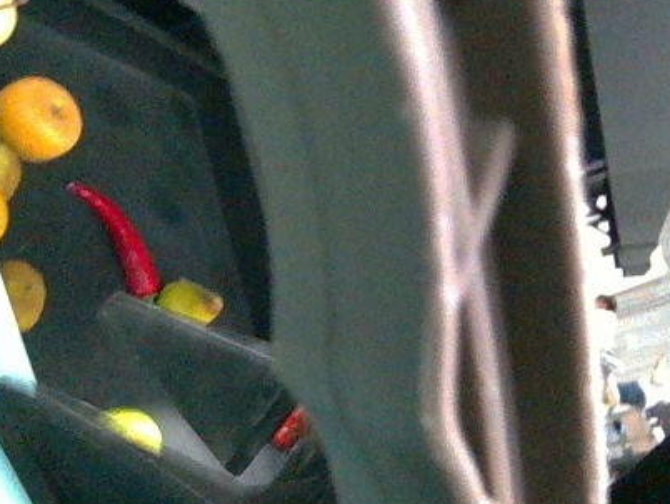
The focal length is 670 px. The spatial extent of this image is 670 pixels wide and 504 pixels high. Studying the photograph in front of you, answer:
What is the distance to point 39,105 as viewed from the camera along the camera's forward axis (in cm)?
63.1

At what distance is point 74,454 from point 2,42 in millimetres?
639

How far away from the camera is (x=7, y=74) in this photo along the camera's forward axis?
67.7 centimetres

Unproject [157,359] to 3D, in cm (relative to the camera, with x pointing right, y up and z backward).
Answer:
(-5.3, -3.2, -19.9)

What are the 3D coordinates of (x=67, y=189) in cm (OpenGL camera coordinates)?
(-27.7, 6.5, -70.1)

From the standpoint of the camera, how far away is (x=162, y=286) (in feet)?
2.553

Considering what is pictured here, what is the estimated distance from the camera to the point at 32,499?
0.114 m

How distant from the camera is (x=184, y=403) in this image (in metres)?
0.193

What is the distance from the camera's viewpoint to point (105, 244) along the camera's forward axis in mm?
723

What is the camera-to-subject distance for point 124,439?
0.364ft

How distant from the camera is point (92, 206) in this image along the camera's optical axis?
72.4cm

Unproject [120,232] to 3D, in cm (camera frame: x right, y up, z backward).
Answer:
(-23.2, 2.1, -73.3)

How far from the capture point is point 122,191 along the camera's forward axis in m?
0.778
